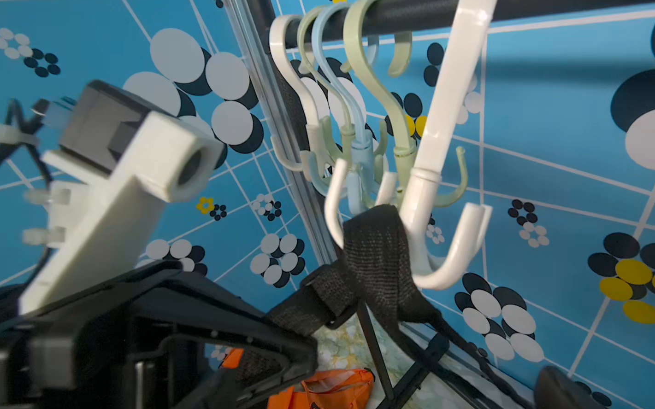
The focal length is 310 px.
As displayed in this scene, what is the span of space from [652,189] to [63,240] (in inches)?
17.28

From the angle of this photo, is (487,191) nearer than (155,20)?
Yes

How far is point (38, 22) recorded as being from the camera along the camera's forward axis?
47.2cm

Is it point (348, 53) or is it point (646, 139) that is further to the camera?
point (646, 139)

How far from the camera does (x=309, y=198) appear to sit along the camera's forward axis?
0.75m

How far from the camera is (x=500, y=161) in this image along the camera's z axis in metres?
0.36

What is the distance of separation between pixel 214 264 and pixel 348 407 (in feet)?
1.26

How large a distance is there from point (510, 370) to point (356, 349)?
29.8 cm

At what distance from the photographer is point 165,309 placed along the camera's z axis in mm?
150

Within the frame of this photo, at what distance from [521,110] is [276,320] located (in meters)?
0.32

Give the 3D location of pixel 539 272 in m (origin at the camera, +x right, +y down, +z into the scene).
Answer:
(0.293, 0.088, 0.384)

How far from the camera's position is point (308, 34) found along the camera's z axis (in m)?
0.21

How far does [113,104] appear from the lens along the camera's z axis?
142mm

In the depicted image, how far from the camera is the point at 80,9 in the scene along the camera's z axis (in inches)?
19.31

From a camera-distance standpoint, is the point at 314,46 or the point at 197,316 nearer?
the point at 197,316

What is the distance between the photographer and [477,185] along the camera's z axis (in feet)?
1.32

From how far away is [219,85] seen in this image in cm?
61.7

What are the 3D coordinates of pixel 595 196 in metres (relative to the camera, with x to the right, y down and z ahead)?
(0.291, -0.008, 0.293)

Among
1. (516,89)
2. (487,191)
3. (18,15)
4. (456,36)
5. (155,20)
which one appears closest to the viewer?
(456,36)

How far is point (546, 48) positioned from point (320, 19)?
0.772ft

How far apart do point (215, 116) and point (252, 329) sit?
0.54 metres

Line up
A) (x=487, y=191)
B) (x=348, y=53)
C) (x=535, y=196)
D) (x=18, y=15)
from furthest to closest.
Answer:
(x=18, y=15), (x=487, y=191), (x=535, y=196), (x=348, y=53)

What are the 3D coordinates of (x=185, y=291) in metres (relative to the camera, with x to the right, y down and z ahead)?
(-0.071, 0.042, 0.174)
